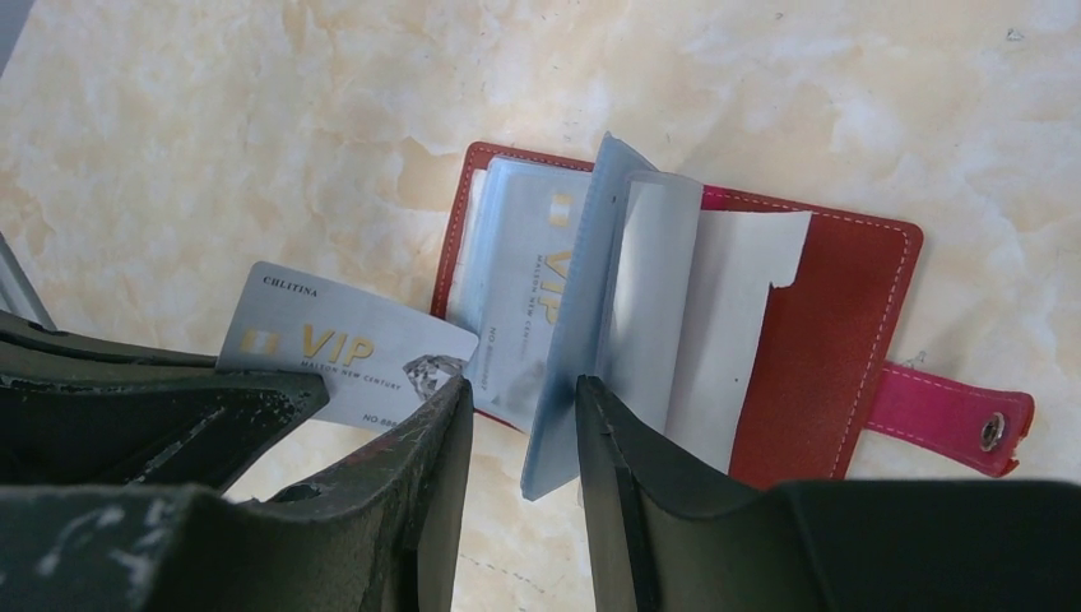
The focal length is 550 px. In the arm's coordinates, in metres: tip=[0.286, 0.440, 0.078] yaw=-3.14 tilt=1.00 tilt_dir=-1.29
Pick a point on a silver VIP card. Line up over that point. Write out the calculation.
Silver VIP card: at (312, 325)
Going straight down, the gripper lands at: (592, 376)
Error right in the picture: about -0.086 m
Error up in the picture: about 0.018 m
Picture right, in the arm's axes = (cos(yaw), sin(yaw)) = (cos(-3.14), sin(-3.14)) = (-1.000, -0.002)
Picture up, in the arm's axes = (-sin(yaw), cos(yaw)) = (0.002, -1.000)
Move = error right * picture right + error up * picture up = -0.086 * (-1.000, -0.002) + 0.018 * (0.002, -1.000) = (0.086, -0.018) m
Target = tip + move = (0.286, 0.440) + (0.086, -0.018) = (0.372, 0.422) m
Length of the move = sqrt(0.086^2 + (-0.018)^2) = 0.088 m
Lined up before moving (within 0.02 m)? 0.088 >= 0.02, so no
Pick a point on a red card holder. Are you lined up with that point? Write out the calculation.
Red card holder: at (827, 389)
Going straight down, the gripper lands at: (592, 376)
Error right in the picture: about 0.078 m
Error up in the picture: about -0.002 m
Picture right, in the arm's axes = (cos(yaw), sin(yaw)) = (cos(-3.14), sin(-3.14)) = (-1.000, -0.002)
Picture up, in the arm's axes = (-sin(yaw), cos(yaw)) = (0.002, -1.000)
Move = error right * picture right + error up * picture up = 0.078 * (-1.000, -0.002) + (-0.002) * (0.002, -1.000) = (-0.078, 0.002) m
Target = tip + move = (0.286, 0.440) + (-0.078, 0.002) = (0.208, 0.442) m
Length of the move = sqrt((-0.078)^2 + 0.002^2) = 0.078 m
Lined up (within 0.02 m)? 0.078 >= 0.02, so no
